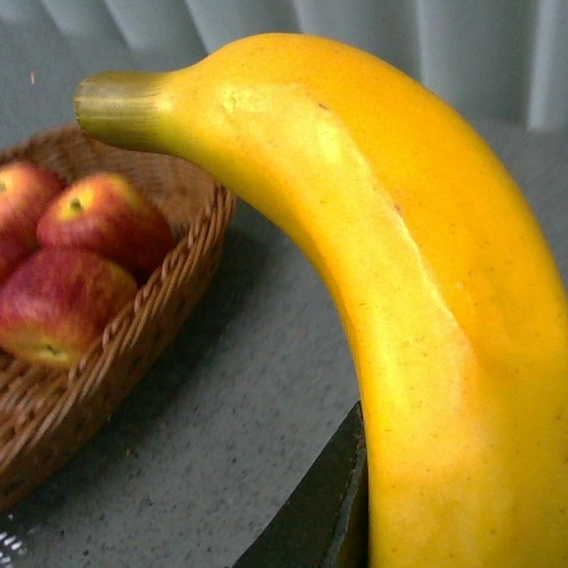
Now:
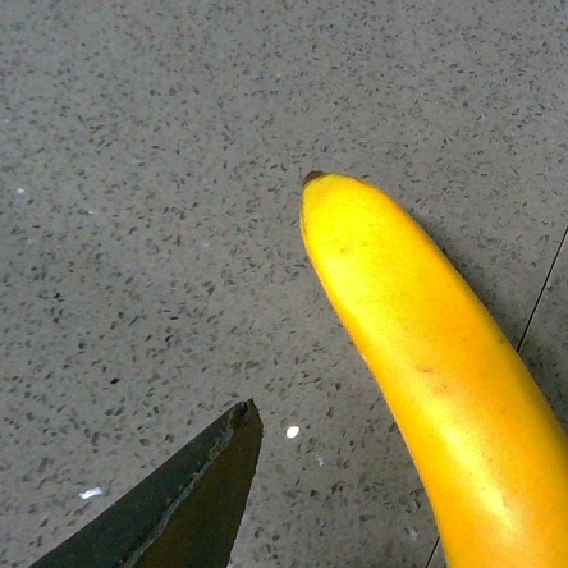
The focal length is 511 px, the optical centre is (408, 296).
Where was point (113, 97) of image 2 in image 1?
hidden
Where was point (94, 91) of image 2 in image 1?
hidden
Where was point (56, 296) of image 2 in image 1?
hidden
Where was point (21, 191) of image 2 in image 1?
hidden
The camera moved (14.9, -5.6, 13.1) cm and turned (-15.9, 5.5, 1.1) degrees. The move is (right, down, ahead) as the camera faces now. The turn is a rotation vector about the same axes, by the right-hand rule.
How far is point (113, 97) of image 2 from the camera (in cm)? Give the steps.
Match in image 1: hidden, so can't triangulate
Depth by eye ≈ 20.5 cm
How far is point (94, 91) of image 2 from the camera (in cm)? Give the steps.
Match in image 1: hidden, so can't triangulate
Depth by eye ≈ 20.7 cm
